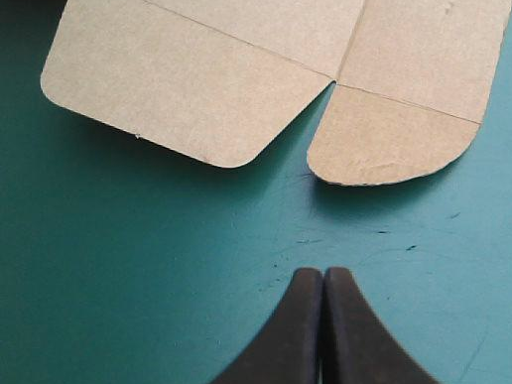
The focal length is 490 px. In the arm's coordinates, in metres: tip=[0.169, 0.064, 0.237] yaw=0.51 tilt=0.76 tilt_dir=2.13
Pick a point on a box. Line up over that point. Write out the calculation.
Box: at (299, 39)
Going straight down, the gripper lands at: (328, 343)
Gap right in the picture ≈ -0.022 m
Gap up in the picture ≈ 0.194 m
Picture right, in the arm's axes = (cos(yaw), sin(yaw)) = (cos(0.51), sin(0.51)) = (0.873, 0.488)
Picture up, in the arm's axes = (-sin(yaw), cos(yaw)) = (-0.488, 0.873)
Move = gap right × picture right + gap up × picture up = -0.022 × (0.873, 0.488) + 0.194 × (-0.488, 0.873) = (-0.114, 0.159) m
Target = tip + move = (0.169, 0.064) + (-0.114, 0.159) = (0.055, 0.223) m
Length of the move = √((-0.114)² + 0.159²) = 0.196 m
Lined up already (within 0.02 m)? 0.196 ≥ 0.02, so no
